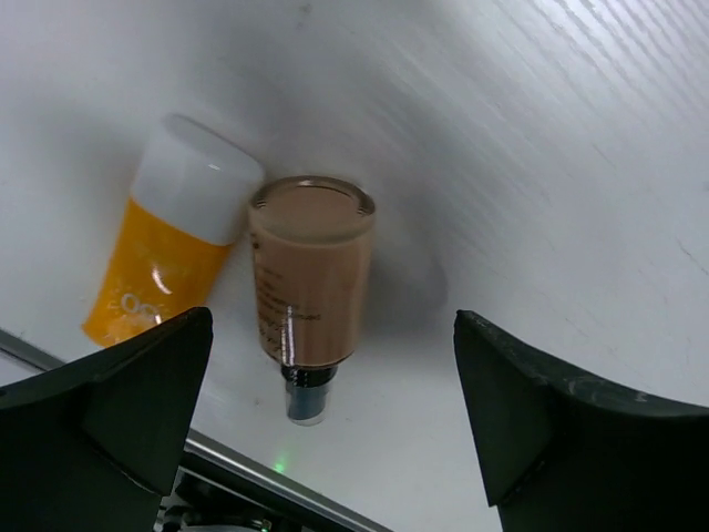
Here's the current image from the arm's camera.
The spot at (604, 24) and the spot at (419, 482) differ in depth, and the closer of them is the spot at (604, 24).
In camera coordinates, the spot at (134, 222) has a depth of 13.8 cm.
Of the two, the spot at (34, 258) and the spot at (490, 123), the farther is the spot at (34, 258).
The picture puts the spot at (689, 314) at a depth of 15.4 cm.
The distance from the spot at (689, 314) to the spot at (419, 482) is 15.5 cm.
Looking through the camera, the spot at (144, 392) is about 10.3 cm away.
